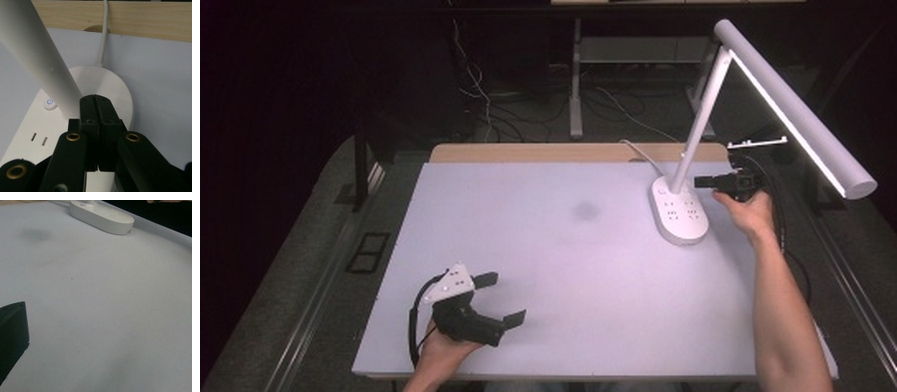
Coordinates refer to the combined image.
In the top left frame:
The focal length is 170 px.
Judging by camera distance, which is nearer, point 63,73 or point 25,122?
point 63,73

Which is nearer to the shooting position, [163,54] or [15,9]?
[15,9]

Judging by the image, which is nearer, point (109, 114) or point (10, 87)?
point (109, 114)

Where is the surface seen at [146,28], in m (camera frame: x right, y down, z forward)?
(0.068, -0.094, 0.250)

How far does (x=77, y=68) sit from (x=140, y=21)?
5.44 inches

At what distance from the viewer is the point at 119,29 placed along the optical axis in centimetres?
26.2

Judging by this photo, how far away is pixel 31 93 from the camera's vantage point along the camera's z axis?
0.216 m

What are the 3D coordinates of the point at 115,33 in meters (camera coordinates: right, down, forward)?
(0.028, -0.093, 0.261)

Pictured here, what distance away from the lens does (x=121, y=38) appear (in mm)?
227

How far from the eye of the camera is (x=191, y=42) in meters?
0.201

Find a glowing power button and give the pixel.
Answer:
(49, 103)

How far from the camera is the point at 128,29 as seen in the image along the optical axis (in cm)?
25.7

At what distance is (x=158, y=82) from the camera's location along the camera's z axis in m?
0.188

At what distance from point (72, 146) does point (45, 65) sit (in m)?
0.048

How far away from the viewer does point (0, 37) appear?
7.3 centimetres

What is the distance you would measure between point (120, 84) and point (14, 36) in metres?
0.109

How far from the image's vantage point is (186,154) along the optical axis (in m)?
0.152

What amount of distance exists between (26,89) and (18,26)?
162 mm
